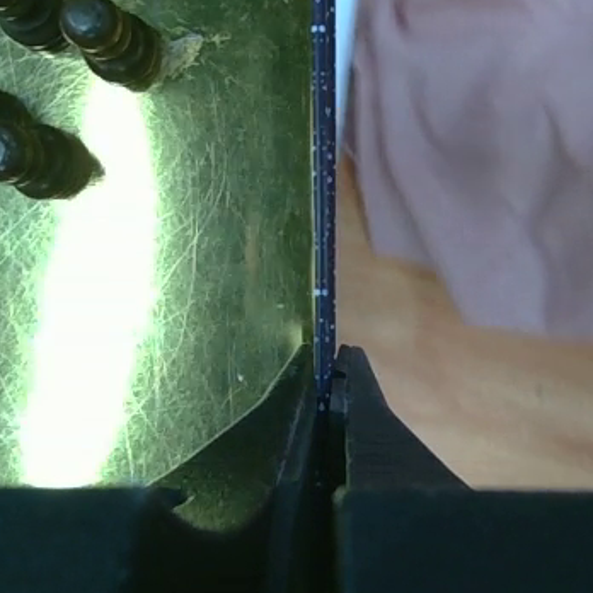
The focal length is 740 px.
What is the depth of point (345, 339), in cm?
38.8
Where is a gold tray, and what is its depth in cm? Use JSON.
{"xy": [125, 295], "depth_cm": 17.7}
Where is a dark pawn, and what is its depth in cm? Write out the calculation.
Position in the image: (120, 45)
Edges: (62, 11), (159, 71)
Size in the image = √((159 − 62)² + (71 − 11)²) = 114 px
Actual size ≈ 2.5 cm
Depth = focal length × actual size / size in the image = 740 × 2.5 / 114 = 16.2 cm
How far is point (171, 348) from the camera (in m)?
0.176
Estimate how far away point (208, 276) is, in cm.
17.6
